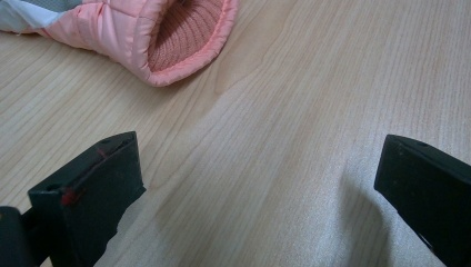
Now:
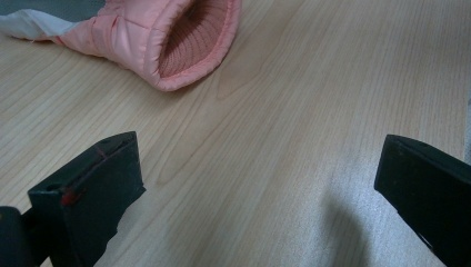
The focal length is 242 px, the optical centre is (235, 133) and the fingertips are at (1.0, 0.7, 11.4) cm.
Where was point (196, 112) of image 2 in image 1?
[192, 109]
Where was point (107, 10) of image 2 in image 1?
out of view
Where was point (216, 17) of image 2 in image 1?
[212, 3]
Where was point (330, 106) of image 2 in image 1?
[339, 99]
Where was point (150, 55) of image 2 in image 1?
[138, 46]
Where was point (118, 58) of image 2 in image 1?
[106, 51]
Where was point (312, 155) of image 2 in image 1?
[319, 154]
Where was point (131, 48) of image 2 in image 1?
[118, 39]
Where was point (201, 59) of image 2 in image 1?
[197, 50]
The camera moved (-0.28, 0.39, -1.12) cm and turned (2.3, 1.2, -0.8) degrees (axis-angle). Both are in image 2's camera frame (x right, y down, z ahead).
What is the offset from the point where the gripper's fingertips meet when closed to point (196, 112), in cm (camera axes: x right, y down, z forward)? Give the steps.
In image 1: (192, 109)
Lens distortion: small
Corrected for the turn = (192, 109) rotated by (-2.3, -1.2, 0.8) degrees = (187, 118)
Shift in x = 187 − 196 = -9 px, too small to triangulate
Depth by eye ≈ 14.1 cm
Right of the camera = (x − centre x) × depth ÷ focal length = (196 − 235) × 14.1 ÷ 242 = -2.3 cm
Down from the camera = (y − centre y) × depth ÷ focal length = (112 − 133) × 14.1 ÷ 242 = -1.2 cm
Offset = (right, down, depth) − fingertips = (-2.3, -1.2, 14.1) − (1.0, 0.7, 11.4) = (-3.3, -1.9, 2.7) cm
Between the fingers? no
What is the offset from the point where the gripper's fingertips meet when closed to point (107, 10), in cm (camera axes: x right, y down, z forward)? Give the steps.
In image 1: out of view, so can't triangulate
Depth by eye ≈ 14.3 cm
Right of the camera = (x − centre x) × depth ÷ focal length = (107 − 235) × 14.3 ÷ 242 = -7.6 cm
Down from the camera = (y − centre y) × depth ÷ focal length = (10 − 133) × 14.3 ÷ 242 = -7.3 cm
Offset = (right, down, depth) − fingertips = (-7.6, -7.3, 14.3) − (1.0, 0.7, 11.4) = (-8.6, -8.0, 2.9) cm
Between the fingers? no
